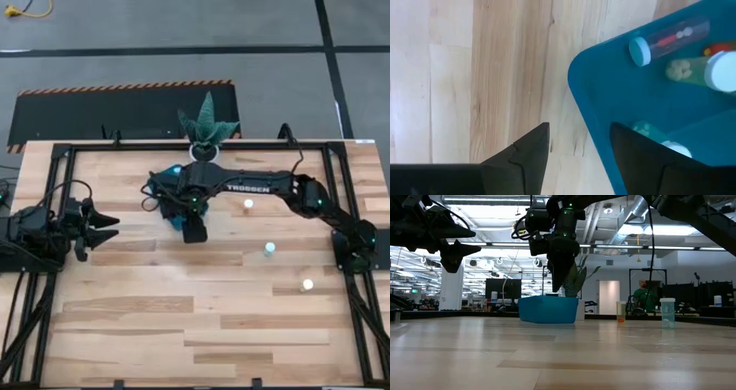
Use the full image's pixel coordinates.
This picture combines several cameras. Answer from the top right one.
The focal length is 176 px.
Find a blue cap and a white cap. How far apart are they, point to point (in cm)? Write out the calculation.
Blue cap: pixel (640, 51), depth ≈ 15.2 cm
White cap: pixel (717, 70), depth ≈ 11.5 cm
Difference across the image ≈ 4.1 cm
Depth difference = 15.2 - 11.5 = 3.7 cm
Total distance = √(difference across the image² + depth difference²) = √(4.1² + 3.7²) = 5.5 cm
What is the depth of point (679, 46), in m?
0.159
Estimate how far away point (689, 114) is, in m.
0.186
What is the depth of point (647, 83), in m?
0.180
